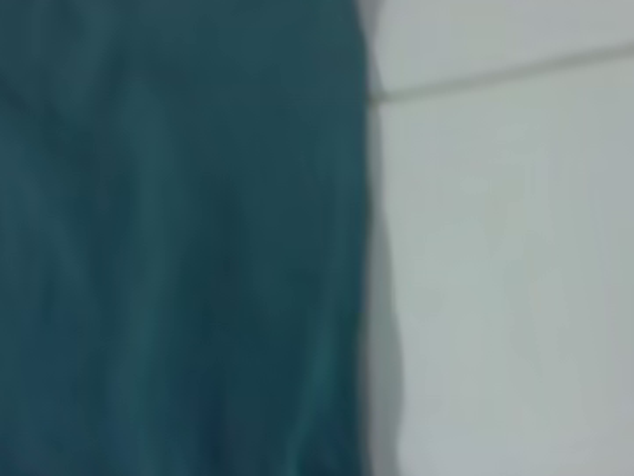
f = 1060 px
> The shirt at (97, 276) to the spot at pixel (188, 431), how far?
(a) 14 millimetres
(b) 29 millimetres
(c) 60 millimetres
c
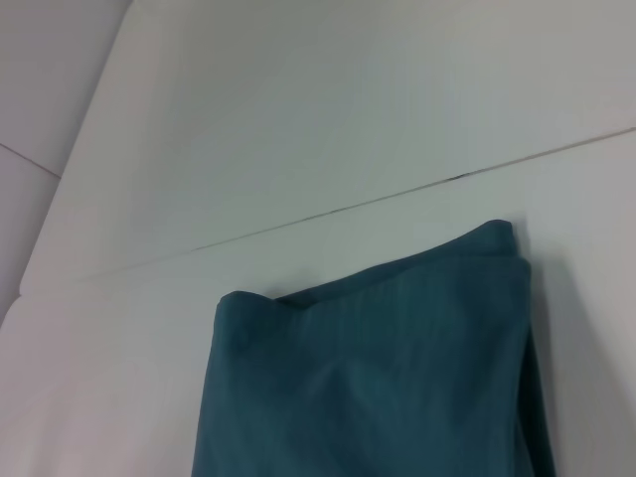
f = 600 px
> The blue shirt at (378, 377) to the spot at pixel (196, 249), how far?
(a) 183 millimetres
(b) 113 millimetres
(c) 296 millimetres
c
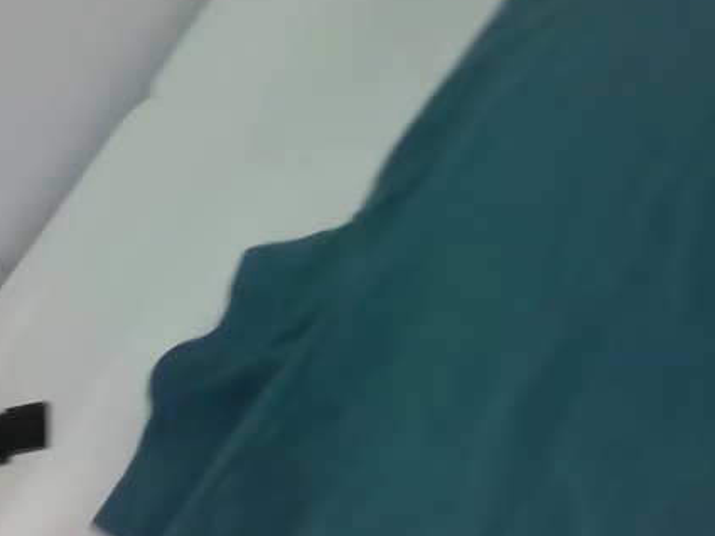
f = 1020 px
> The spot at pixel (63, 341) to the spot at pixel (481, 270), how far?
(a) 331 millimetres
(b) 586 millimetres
a
